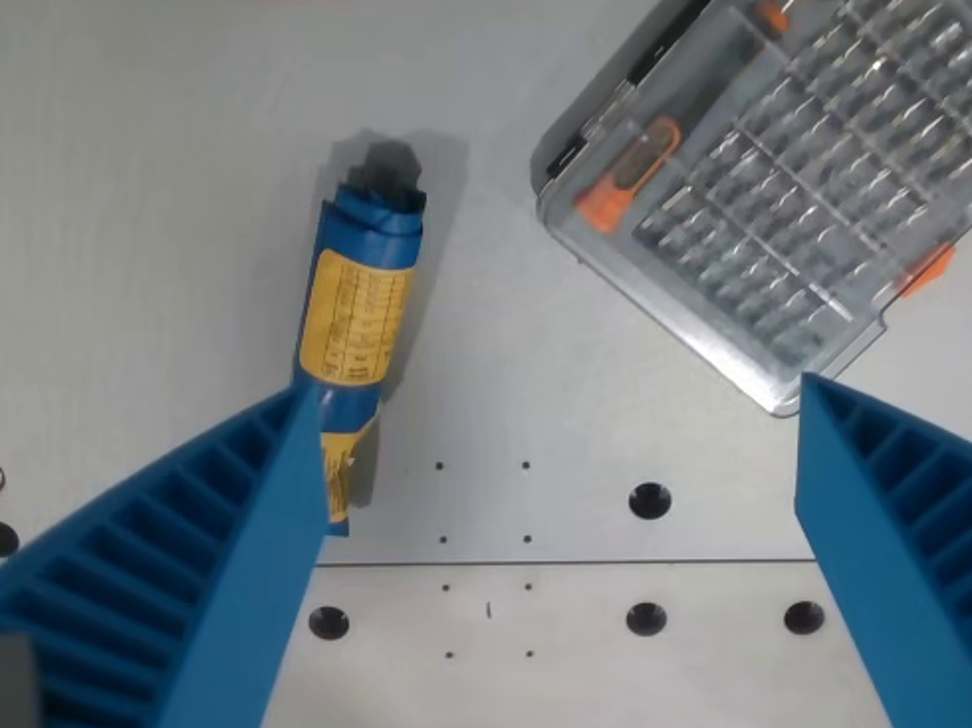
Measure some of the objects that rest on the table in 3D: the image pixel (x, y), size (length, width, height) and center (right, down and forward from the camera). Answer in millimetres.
1. blue yellow tube: [367, 244], [135, 36, 33], [-52, -5, 462] mm

